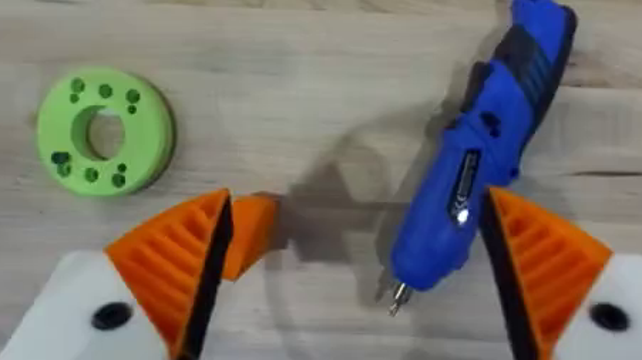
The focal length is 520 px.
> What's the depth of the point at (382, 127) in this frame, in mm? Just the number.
360
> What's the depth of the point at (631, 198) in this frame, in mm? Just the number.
346
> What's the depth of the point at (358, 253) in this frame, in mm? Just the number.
365
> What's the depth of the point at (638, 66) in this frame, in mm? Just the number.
342
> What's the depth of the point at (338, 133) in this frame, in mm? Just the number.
363
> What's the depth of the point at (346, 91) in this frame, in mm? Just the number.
362
